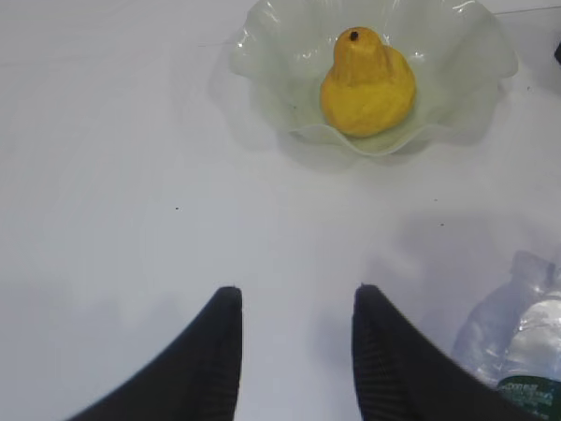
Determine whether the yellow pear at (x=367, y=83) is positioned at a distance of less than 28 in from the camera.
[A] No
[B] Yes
B

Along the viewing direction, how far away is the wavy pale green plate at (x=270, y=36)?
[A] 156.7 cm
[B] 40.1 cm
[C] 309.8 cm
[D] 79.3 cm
B

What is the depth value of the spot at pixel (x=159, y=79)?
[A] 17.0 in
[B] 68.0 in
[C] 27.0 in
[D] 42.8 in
A

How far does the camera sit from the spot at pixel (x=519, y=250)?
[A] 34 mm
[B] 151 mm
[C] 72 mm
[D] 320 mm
D

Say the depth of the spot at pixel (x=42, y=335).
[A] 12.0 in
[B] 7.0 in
A

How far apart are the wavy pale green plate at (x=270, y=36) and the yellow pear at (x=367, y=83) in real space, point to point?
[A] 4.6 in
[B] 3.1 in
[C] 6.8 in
A

